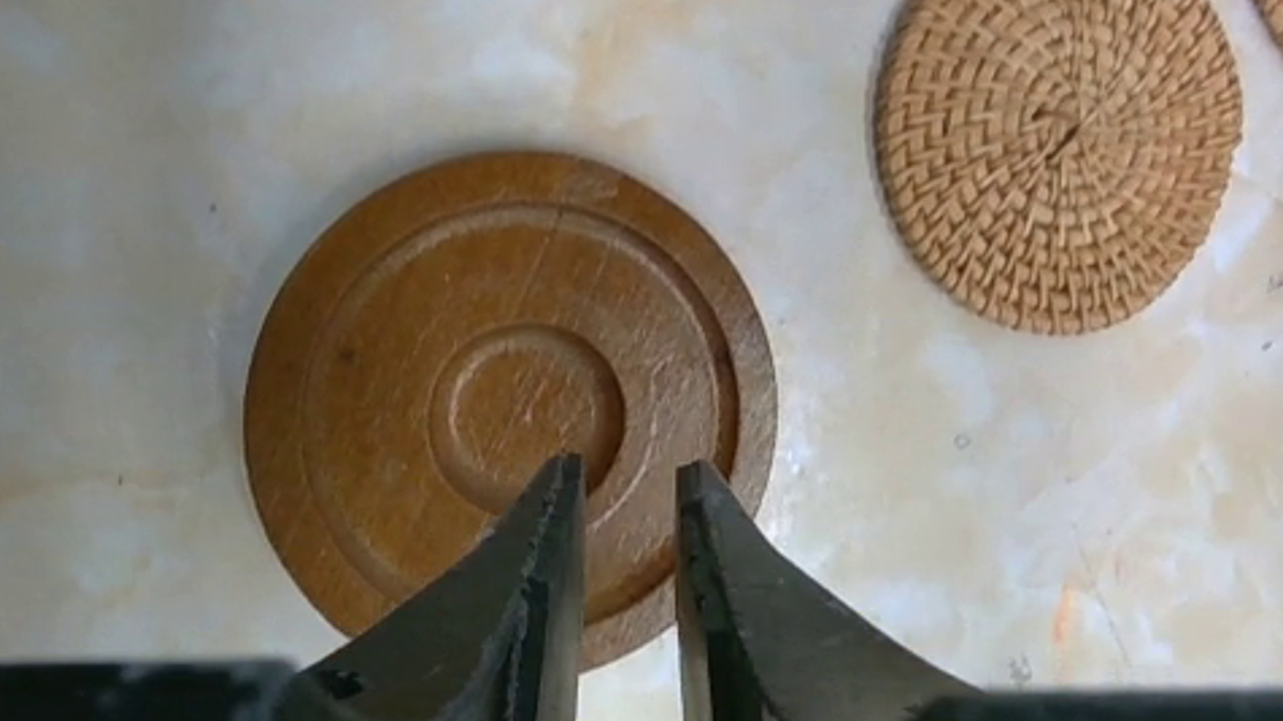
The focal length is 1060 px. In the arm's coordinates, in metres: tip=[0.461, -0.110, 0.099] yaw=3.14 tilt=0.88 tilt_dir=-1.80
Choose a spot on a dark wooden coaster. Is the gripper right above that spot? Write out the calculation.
Dark wooden coaster: pixel (511, 411)
Going straight down, the gripper lands at: (544, 439)
Gap right in the image ~ -0.007 m
Gap up in the image ~ 0.006 m
Image right, in the arm's axes = (cos(yaw), sin(yaw)) = (cos(3.14), sin(3.14)) = (-1.000, 0.002)
Image up, in the arm's axes = (-sin(yaw), cos(yaw)) = (-0.002, -1.000)
Move = gap right * image right + gap up * image up = -0.007 * (-1.000, 0.002) + 0.006 * (-0.002, -1.000) = (0.007, -0.006) m
New position = tip + move = (0.461, -0.110) + (0.007, -0.006) = (0.468, -0.116) m
Length of the move = sqrt(0.007**2 + (-0.006)**2) = 0.009 m
Lined up (within 0.02 m)? 0.009 < 0.02, so yes
